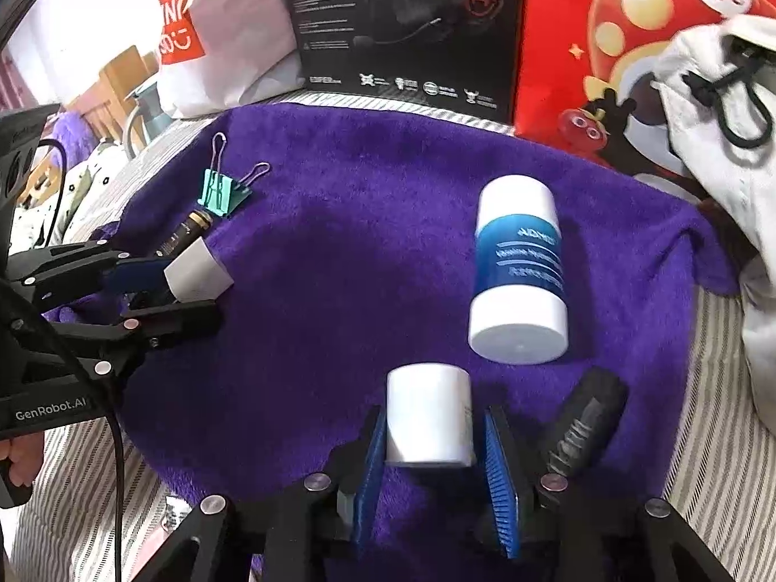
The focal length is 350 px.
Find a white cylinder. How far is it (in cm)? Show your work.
Pixel: (429, 400)
Edges: (430, 363), (430, 466)
Span in pixels = 466 - 363 = 103 px
Actual span ~ 3.2 cm
Depth = focal length * actual span / span in pixels = 350 * 3.2 / 103 = 10.9 cm
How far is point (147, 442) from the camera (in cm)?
11.4
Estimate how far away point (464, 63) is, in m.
0.20
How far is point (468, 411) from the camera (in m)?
0.11
